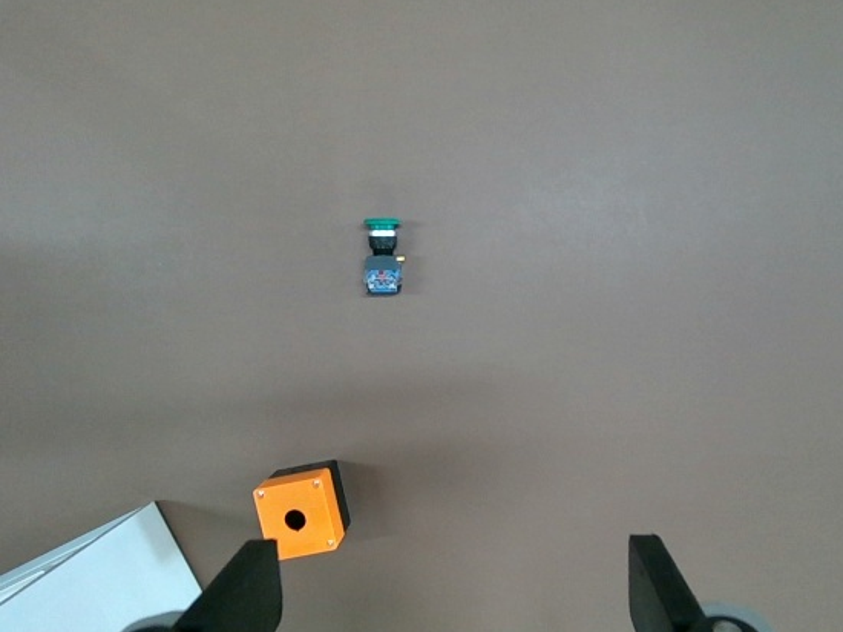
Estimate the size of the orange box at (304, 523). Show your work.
Actual size: about 9.0 cm
Edges: (292, 468), (311, 554)
Size in the image = sqrt((311 - 292)^2 + (554 - 468)^2) = 88 px
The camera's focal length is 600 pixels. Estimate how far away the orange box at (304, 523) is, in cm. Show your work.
Distance = focal length * actual size / size in the image = 600 * 9.0 / 88 = 61.4 cm
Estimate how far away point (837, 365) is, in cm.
65.3
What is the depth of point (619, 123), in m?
0.629
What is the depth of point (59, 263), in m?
0.642
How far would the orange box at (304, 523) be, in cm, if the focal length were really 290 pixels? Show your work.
Distance = focal length * actual size / size in the image = 290 * 9.0 / 88 = 29.7 cm
